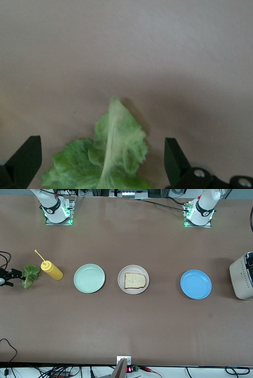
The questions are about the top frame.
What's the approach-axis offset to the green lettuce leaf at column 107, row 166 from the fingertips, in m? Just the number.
0.041
